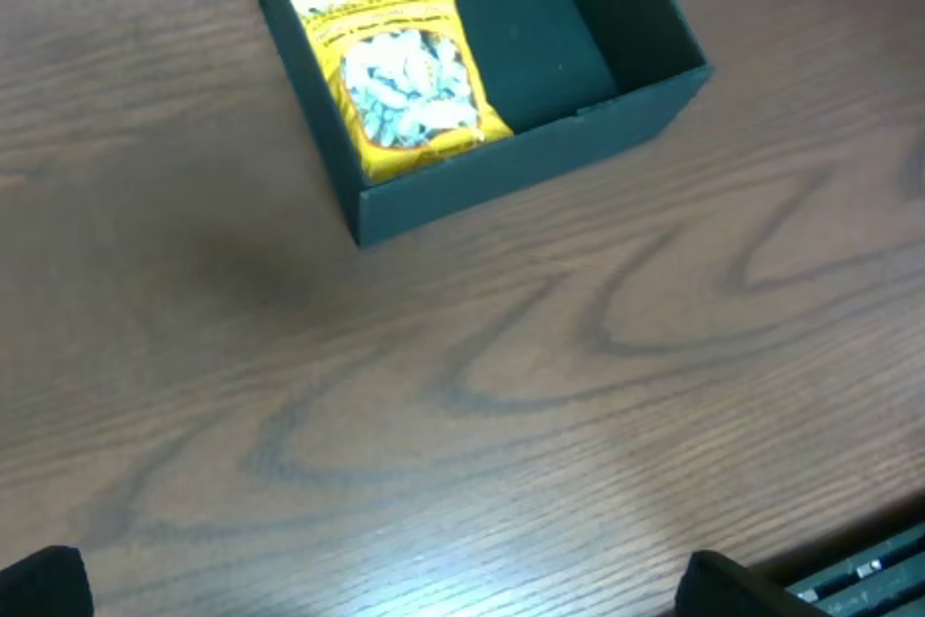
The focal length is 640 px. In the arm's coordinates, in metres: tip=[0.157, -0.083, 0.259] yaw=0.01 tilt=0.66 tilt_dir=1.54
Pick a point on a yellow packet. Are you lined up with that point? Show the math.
Yellow packet: at (386, 42)
Going straight down, the gripper lands at: (356, 514)
Gap right in the image ≈ 0.013 m
Gap up in the image ≈ 0.270 m
Image right, in the arm's axes = (cos(yaw), sin(yaw)) = (cos(0.01), sin(0.01)) = (1.000, 0.010)
Image up, in the arm's axes = (-sin(yaw), cos(yaw)) = (-0.010, 1.000)
Move = gap right × image right + gap up × image up = 0.013 × (1.000, 0.010) + 0.270 × (-0.010, 1.000) = (0.010, 0.270) m
New position = tip + move = (0.157, -0.083) + (0.010, 0.270) = (0.167, 0.187) m
Length of the move = √(0.010² + 0.270²) = 0.270 m
Lined up (within 0.02 m)? 0.270 ≥ 0.02, so no
